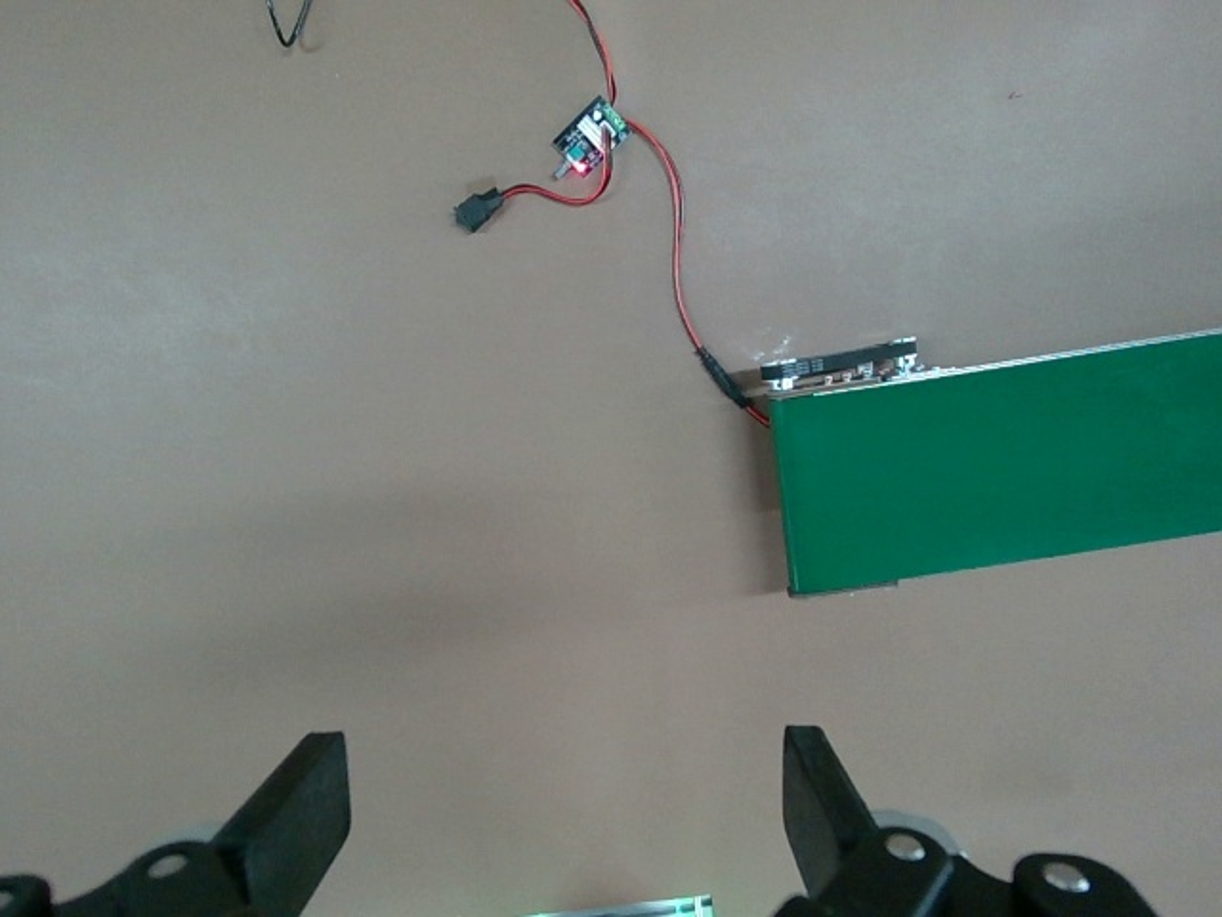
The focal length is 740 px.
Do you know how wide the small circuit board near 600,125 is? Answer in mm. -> Around 35 mm across.
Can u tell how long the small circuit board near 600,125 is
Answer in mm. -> About 62 mm, I think.
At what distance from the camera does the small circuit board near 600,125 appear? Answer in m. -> Roughly 0.553 m from the viewpoint.
